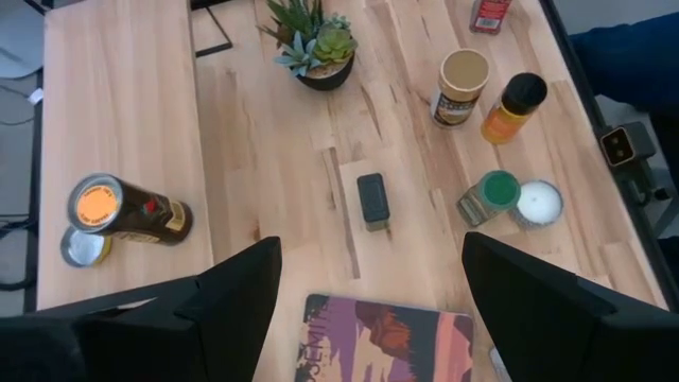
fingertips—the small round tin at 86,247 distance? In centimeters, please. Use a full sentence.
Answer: Right now, the small round tin at 86,247 is 37 centimetres from the gripper tips.
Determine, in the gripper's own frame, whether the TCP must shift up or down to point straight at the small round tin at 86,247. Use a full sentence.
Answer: In the gripper frame, pointing straight at the small round tin at 86,247 requires the gripper to move down.
